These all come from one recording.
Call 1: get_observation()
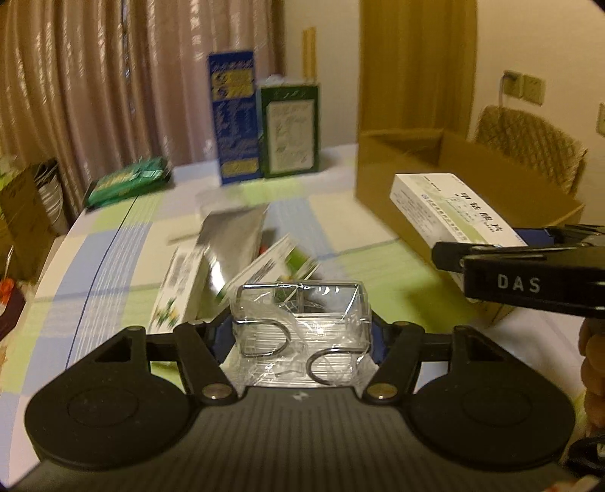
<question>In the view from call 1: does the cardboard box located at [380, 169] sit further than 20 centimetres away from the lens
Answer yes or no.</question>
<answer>yes</answer>
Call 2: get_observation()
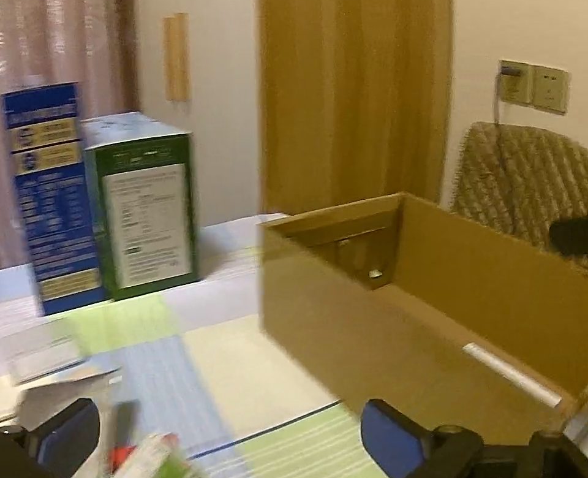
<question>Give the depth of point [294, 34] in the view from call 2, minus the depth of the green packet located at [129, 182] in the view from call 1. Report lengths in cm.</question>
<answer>22.2 centimetres</answer>
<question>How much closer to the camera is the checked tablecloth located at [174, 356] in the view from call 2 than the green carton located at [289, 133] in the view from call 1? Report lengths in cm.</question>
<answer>9.3 centimetres</answer>
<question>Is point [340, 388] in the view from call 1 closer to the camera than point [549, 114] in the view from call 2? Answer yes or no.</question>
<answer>yes</answer>
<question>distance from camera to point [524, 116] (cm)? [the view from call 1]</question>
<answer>about 60.1 centimetres</answer>
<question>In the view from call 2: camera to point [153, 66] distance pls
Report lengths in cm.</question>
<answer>about 120.8 centimetres</answer>
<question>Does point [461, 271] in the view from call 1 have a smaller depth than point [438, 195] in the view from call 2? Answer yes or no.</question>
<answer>yes</answer>
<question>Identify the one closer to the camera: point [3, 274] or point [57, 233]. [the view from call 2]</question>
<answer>point [57, 233]</answer>
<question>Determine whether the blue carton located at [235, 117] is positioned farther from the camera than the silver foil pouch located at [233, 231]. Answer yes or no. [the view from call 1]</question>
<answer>yes</answer>
